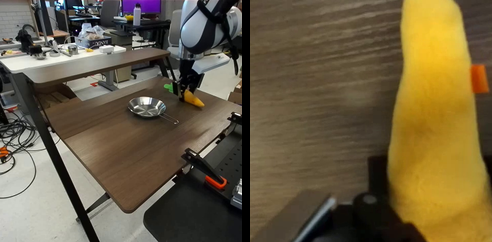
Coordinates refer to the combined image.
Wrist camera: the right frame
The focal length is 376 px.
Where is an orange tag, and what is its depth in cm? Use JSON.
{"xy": [479, 79], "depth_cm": 15.2}
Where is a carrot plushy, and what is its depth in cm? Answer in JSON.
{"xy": [435, 104], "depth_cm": 14.0}
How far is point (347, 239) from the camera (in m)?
0.115
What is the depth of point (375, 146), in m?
0.180
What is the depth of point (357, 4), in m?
0.159
